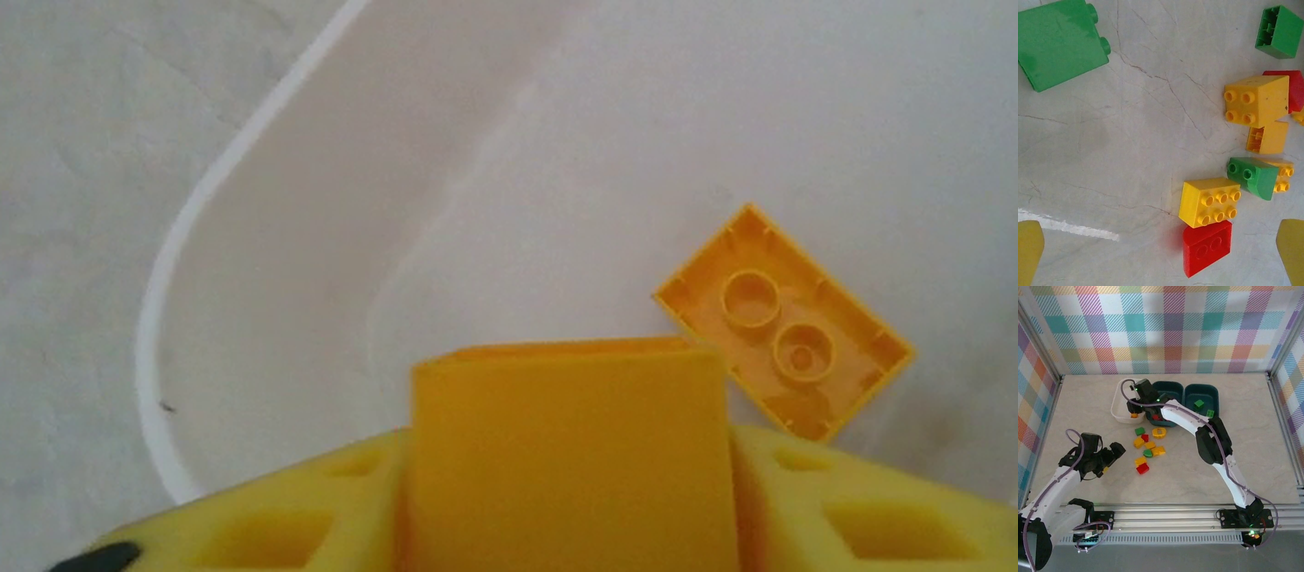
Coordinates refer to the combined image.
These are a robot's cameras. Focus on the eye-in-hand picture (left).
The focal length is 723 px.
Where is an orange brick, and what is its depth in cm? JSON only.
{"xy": [566, 476], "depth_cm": 7.4}
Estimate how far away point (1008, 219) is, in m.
0.171
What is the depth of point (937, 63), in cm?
18.7
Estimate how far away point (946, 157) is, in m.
0.179
